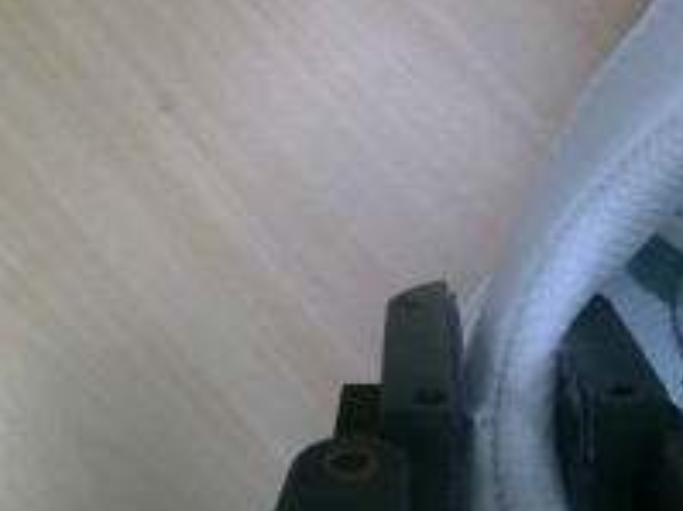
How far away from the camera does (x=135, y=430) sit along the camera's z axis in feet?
0.709

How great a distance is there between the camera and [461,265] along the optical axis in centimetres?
21.5

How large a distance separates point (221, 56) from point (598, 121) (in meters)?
0.157

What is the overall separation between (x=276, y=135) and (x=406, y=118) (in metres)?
0.039

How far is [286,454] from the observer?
212 millimetres

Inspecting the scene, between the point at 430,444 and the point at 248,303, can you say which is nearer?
the point at 430,444

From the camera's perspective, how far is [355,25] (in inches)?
8.99

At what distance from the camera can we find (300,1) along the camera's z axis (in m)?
0.231

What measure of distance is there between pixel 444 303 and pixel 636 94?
0.039m

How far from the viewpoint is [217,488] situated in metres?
0.212

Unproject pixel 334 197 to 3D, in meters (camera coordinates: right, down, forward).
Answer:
(-0.001, -0.017, 0.221)

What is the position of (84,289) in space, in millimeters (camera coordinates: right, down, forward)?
(-73, 10, 223)

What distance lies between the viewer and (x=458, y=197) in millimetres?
218

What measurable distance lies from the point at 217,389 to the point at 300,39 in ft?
0.348

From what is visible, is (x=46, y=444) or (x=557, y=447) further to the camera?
(x=46, y=444)

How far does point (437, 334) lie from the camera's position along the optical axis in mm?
94

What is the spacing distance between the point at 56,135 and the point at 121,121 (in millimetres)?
19

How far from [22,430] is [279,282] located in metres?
0.083

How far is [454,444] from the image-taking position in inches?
3.11

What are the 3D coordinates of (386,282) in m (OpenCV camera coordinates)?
(0.014, 0.008, 0.216)

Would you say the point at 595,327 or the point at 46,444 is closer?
the point at 595,327
